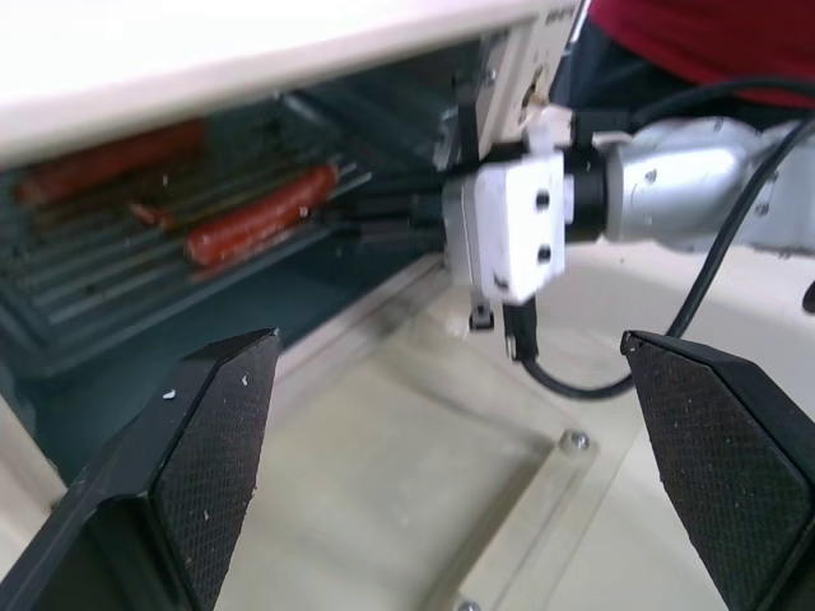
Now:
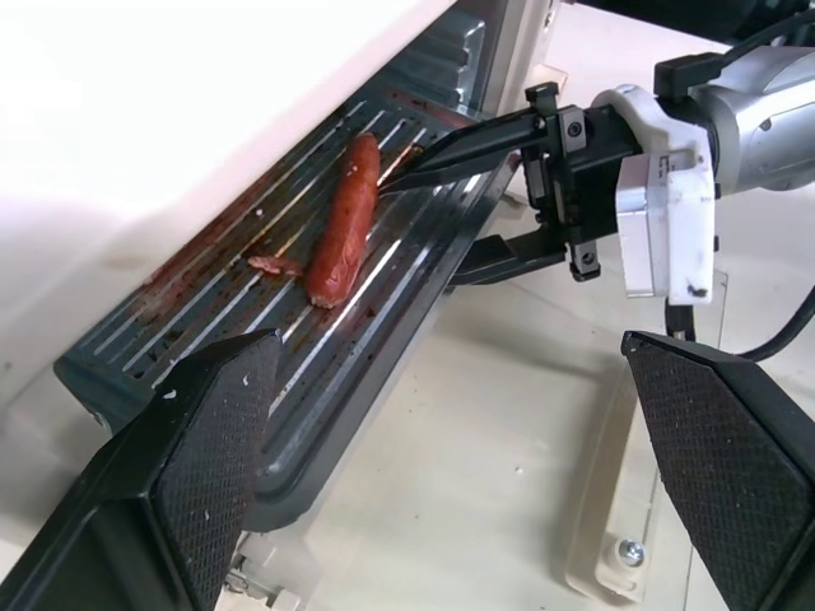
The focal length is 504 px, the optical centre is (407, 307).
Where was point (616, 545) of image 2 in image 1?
[458, 603]
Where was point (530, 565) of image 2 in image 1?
out of view
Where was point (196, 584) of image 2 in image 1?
on the gripper
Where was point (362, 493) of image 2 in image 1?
hidden
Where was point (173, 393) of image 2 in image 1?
on the gripper
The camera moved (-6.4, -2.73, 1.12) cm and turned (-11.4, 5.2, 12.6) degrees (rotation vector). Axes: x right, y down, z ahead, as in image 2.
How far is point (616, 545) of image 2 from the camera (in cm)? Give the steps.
Same point in image 1: (458, 603)
Lens distortion: small
With the camera's turn undone = (458, 603) rotated by (11.4, -5.2, -12.6) degrees = (457, 468)
Parallax in x = 457 - 616 = -159 px
Pixels from centre = 457 - 407 = 50 px
Depth = (focal length * move right - pixels from centre * move ahead) / parallax = (504 * (-6.4) - 50 * 1.12) / (-159) = (-3225.6 - 56) / (-159) = -3281.6 / (-159) = 20.6 cm
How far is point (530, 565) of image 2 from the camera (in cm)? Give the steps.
Same point in image 1: out of view, so can't triangulate
Estimated depth: about 21.9 cm
